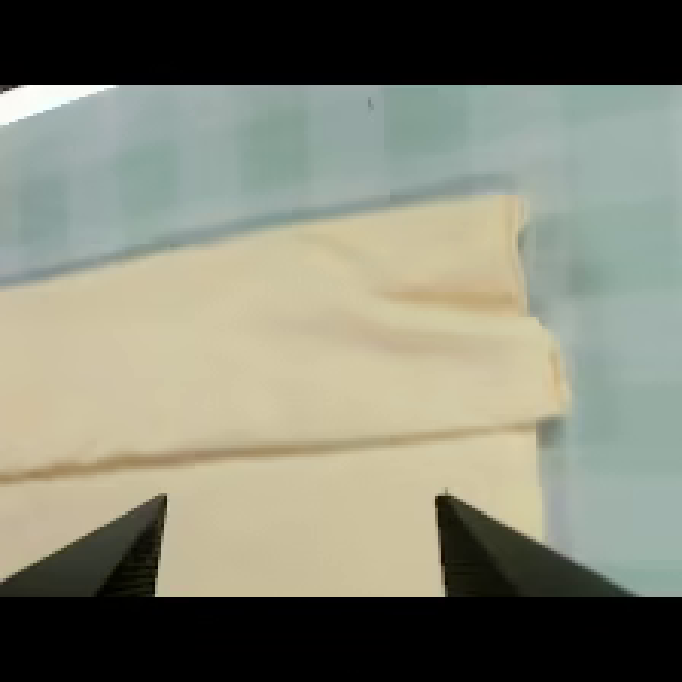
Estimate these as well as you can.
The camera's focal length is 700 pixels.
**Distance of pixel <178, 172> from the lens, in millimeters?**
378 millimeters

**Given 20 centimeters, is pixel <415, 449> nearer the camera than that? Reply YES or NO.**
NO

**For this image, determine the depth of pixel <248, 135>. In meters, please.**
0.359 meters

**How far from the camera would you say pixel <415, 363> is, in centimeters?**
32.0 centimeters

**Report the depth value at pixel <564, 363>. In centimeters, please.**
29.2 centimeters

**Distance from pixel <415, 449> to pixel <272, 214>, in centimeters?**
13.7 centimeters

